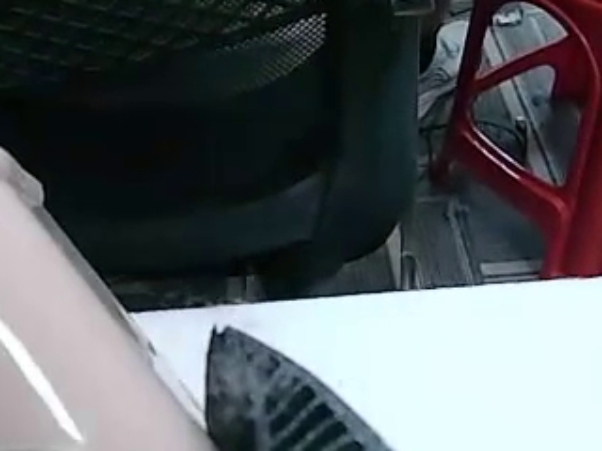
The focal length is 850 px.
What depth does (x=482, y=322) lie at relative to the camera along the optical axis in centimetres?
32.9

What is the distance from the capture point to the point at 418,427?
0.301 metres

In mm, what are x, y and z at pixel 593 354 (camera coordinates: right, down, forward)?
(100, 45, 316)

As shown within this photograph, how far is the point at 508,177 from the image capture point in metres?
1.180

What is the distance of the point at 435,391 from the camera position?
311 mm

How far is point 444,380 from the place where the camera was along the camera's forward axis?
1.028ft

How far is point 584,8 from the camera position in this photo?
97.0 centimetres

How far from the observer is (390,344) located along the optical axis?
1.067ft

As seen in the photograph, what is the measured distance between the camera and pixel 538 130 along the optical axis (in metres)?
1.428

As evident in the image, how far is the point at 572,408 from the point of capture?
302mm
